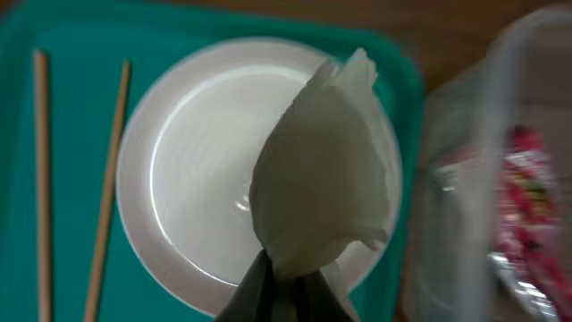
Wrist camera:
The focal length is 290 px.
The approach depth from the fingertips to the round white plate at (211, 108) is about 0.105 meters.
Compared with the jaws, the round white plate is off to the left.
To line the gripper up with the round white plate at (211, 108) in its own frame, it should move 0.045 meters to the left and 0.025 meters up.
